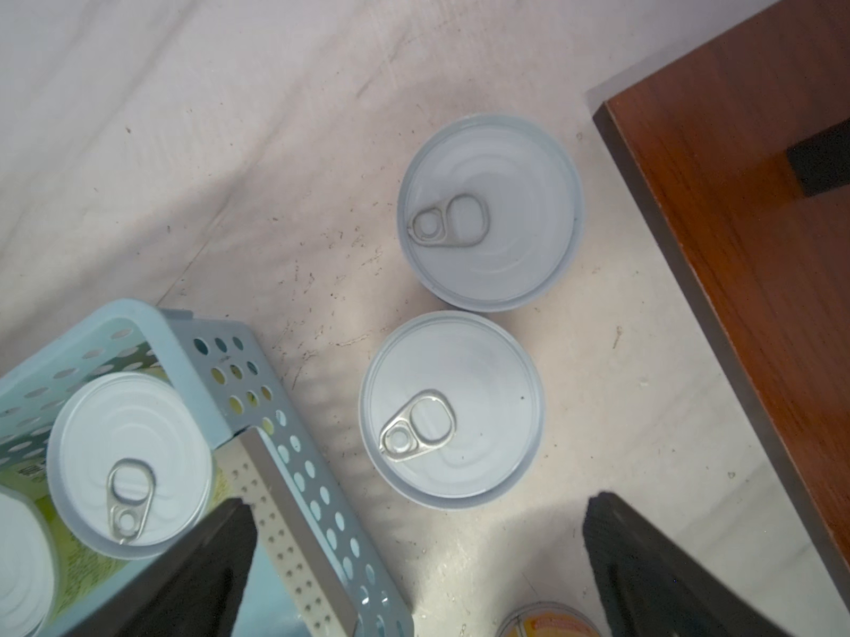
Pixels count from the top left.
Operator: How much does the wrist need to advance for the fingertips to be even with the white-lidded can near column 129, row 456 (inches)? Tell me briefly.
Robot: Approximately 1.9 in.
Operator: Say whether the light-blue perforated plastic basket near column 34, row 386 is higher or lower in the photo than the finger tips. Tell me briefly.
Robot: The light-blue perforated plastic basket near column 34, row 386 is higher in the photo.
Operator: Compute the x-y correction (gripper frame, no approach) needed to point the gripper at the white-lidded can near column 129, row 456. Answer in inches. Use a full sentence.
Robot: It's 4.9 in left and 1.4 in down in the gripper's frame.
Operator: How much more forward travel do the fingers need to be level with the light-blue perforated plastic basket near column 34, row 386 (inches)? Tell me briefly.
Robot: Roughly 2.1 in ahead of the tips.
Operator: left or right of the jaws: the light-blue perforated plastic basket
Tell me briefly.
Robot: From what I can see, left.
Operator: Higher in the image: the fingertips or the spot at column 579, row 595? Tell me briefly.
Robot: In the image, the fingertips appear higher than the spot at column 579, row 595.
